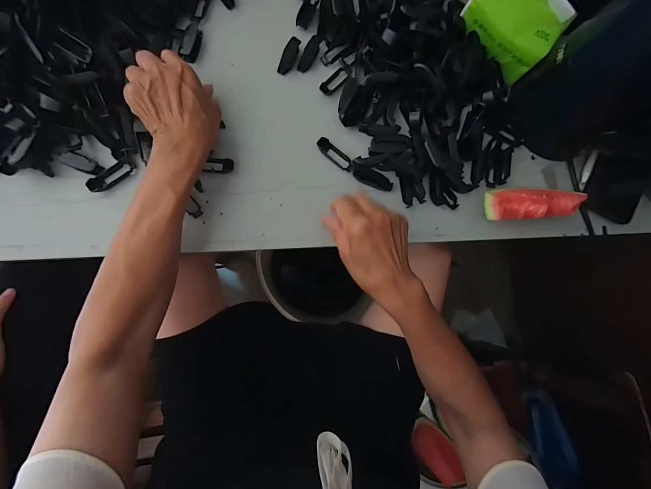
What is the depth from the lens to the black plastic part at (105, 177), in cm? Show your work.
Edge pixels: (88, 190), (133, 163)
Actual span parallel to the image plane: about 6.3 cm
Span in pixels = sqrt((133 - 88)^2 + (190 - 163)^2) = 52 px
Focal length: about 290 px
Distance = focal length * actual span / span in pixels = 290 * 6.3 / 52 = 35.1 cm
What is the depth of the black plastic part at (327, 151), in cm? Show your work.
Edge pixels: (317, 140), (351, 169)
Actual span parallel to the image plane: about 5.9 cm
Span in pixels = sqrt((351 - 317)^2 + (169 - 140)^2) = 45 px
Distance = focal length * actual span / span in pixels = 290 * 5.9 / 45 = 38.0 cm
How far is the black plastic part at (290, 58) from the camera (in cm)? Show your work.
Edge pixels: (295, 37), (283, 75)
Actual span parallel to the image plane: about 5.4 cm
Span in pixels = sqrt((295 - 283)^2 + (75 - 37)^2) = 40 px
Distance = focal length * actual span / span in pixels = 290 * 5.4 / 40 = 39.1 cm
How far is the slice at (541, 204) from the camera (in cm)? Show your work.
Edge pixels: (483, 204), (586, 199)
Actual span parallel to the image plane: about 13.6 cm
Span in pixels = sqrt((586 - 483)^2 + (204 - 199)^2) = 103 px
Distance = focal length * actual span / span in pixels = 290 * 13.6 / 103 = 38.3 cm
